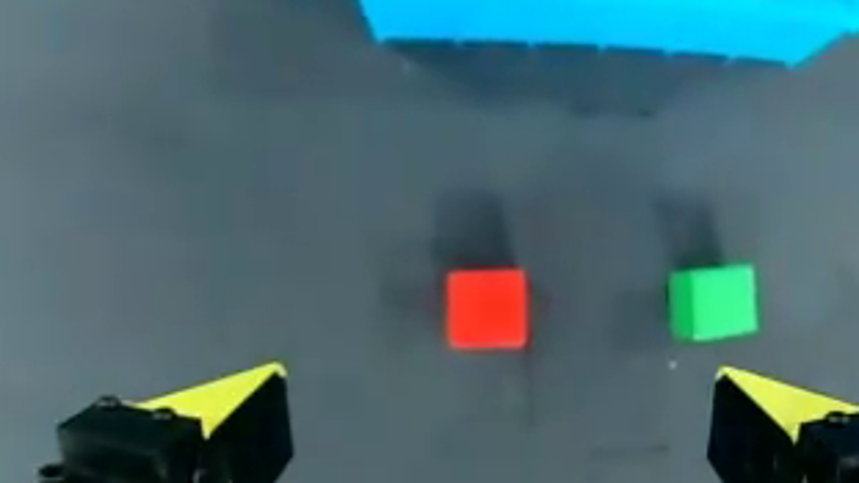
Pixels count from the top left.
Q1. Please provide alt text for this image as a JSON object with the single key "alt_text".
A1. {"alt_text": "A red cube and a green cube on a dark grey surface, with a bright blue object at the top edge and black and yellow gripper fingers at the bottom corners."}

Q2. How far does the camera sit from the blue box at (603, 4)? Answer in cm.
A2. 22.6 cm.

Q3. Before I pick it up, is the red cube at (487, 307) wider than 1 cm? Return a boolean.
A3. True

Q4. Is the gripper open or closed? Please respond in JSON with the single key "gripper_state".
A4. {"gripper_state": "open"}

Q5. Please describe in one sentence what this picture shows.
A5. The picture shows a gripper's view of a dark grey surface on which a red cube and a green cube rest side by side, with a bright blue object partly visible beyond them.

